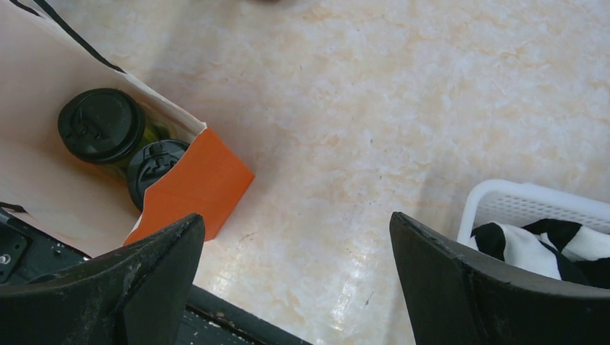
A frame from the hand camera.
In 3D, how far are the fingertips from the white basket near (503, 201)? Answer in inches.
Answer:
13.1
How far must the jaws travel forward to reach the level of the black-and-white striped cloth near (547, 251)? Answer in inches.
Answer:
3.0
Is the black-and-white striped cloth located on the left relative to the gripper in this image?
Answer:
No.
